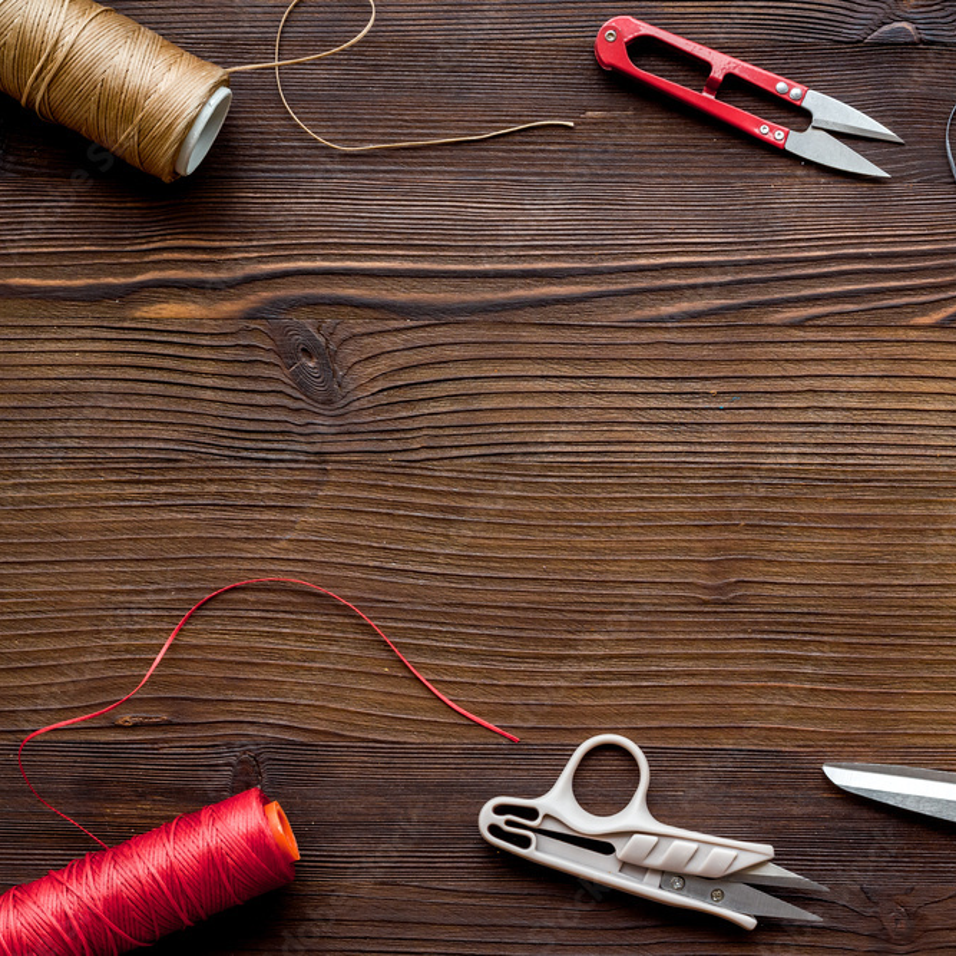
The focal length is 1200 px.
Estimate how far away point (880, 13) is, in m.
0.439
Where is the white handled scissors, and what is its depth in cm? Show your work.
Location: (642, 849)
Endpoints: (488, 803), (817, 918)
Size in the image = √((817 - 488)² + (918 - 803)²) = 349 px
Physical size ≈ 11.7 cm
Depth = focal length · physical size / size in the image = 1200 · 11.7 / 349 = 40.2 cm
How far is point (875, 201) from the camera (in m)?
0.433
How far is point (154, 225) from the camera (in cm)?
42.8
